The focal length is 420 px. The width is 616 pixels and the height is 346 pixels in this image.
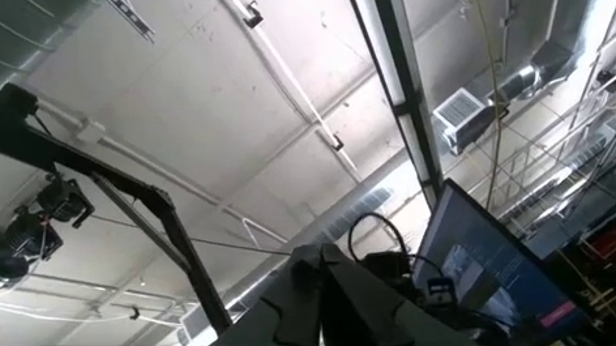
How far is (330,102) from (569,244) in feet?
13.623

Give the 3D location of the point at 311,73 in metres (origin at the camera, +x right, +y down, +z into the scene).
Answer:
(0.016, -0.666, 2.900)

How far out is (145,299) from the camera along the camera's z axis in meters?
3.672

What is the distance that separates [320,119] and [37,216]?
2002mm

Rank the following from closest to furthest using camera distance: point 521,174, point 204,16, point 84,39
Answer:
point 84,39 → point 204,16 → point 521,174

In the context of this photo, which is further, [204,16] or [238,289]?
[238,289]

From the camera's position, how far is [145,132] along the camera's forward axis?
2.496 metres

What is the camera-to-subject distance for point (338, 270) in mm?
88

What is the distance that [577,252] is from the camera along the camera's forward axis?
5485mm

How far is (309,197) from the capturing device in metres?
3.865

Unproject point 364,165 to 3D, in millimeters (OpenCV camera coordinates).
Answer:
(515, -69, 3966)

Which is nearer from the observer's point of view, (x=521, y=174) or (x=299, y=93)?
(x=299, y=93)

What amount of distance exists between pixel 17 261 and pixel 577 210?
608.2cm

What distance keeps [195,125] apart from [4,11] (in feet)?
4.620

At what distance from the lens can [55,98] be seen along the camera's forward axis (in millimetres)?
2064

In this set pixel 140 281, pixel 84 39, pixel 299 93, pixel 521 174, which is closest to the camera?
pixel 84 39

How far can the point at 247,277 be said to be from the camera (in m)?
3.979

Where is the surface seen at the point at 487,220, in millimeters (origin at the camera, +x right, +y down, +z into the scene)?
(432, 115, 1051)

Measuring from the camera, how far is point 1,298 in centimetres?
276.5

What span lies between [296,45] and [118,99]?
1.122m

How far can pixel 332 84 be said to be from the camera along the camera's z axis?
3.075 metres

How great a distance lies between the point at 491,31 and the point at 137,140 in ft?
9.405

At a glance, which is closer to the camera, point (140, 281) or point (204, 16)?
point (204, 16)
